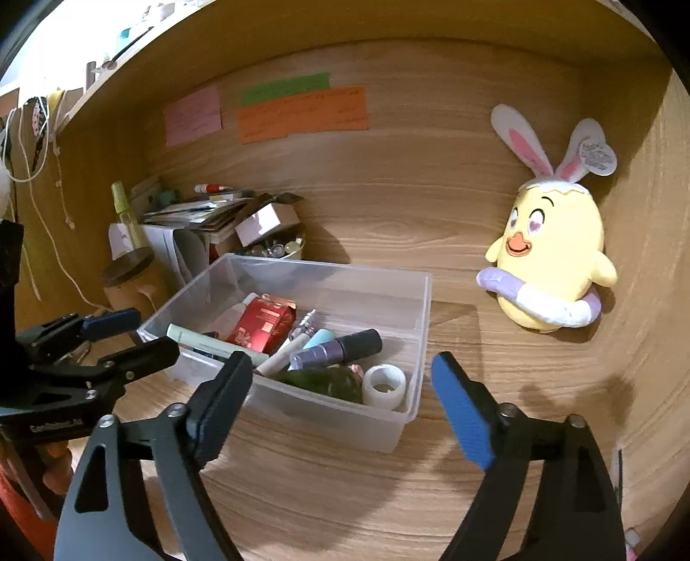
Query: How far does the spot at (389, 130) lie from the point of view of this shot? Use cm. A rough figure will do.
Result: About 31 cm.
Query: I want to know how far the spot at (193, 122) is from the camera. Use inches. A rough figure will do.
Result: Close to 14 in.
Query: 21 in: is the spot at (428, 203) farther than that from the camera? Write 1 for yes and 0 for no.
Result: 0
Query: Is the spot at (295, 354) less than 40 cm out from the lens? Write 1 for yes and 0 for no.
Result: 1
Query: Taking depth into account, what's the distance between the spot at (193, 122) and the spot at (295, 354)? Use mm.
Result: Around 435 mm, point to point.
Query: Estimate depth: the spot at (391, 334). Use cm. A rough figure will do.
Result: Maybe 29 cm.
